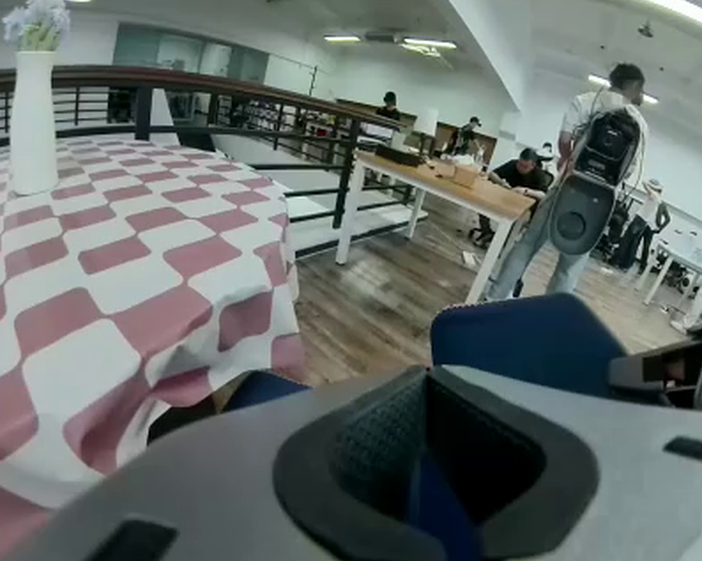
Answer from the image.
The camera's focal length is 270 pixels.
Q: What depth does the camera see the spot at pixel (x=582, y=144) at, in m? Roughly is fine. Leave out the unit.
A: 0.9
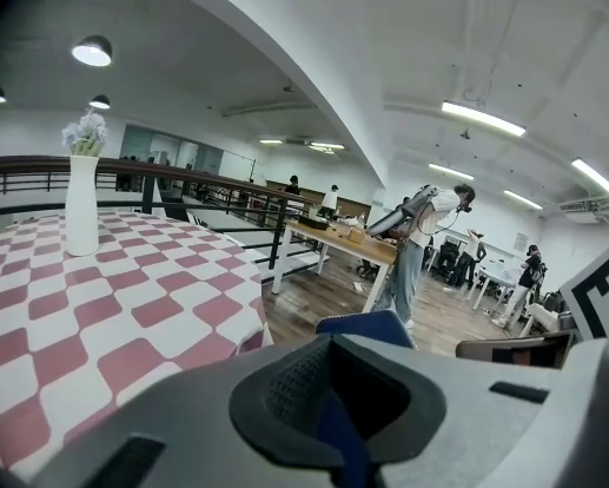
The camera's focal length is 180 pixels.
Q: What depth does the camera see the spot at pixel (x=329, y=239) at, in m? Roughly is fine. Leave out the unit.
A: 1.4
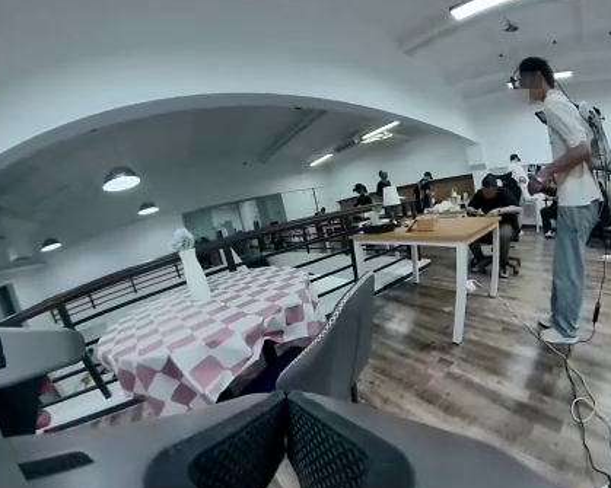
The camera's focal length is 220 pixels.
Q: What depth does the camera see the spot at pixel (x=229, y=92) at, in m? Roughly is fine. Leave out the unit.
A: 1.6
